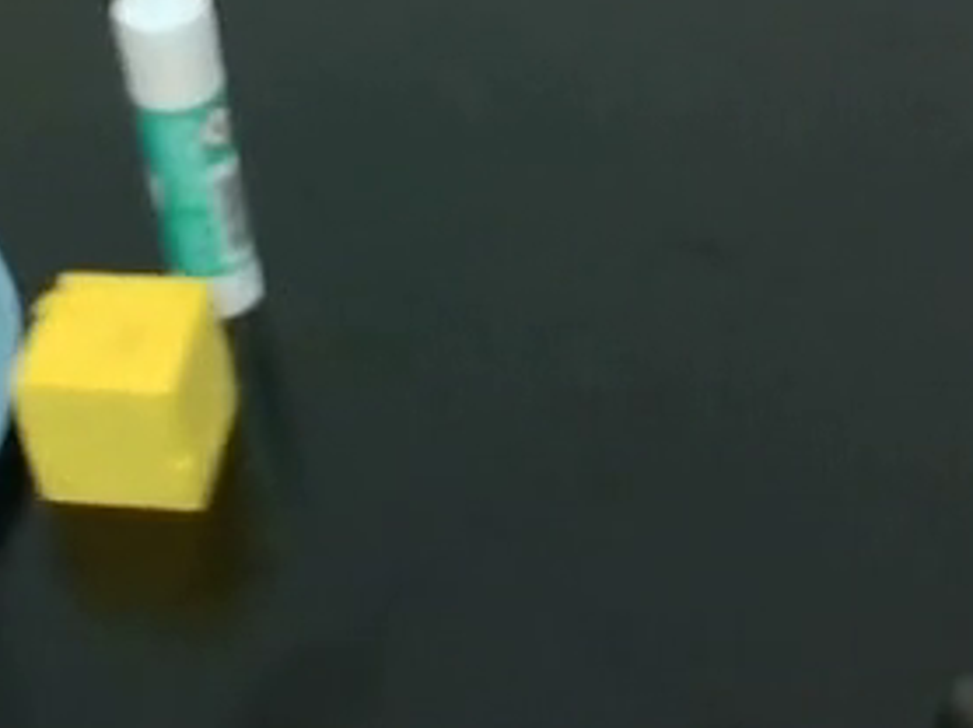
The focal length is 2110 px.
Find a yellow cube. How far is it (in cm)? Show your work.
Pixel: (127, 362)
Edge pixels: (119, 507), (131, 279)
Size in the image = √((131 − 119)² + (507 − 279)²) = 228 px
True size ≈ 4.0 cm
Depth = focal length × true size / size in the image = 2110 × 4.0 / 228 = 37.0 cm
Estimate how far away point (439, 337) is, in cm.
39.1
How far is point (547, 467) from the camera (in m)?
0.364
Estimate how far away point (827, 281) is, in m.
0.388
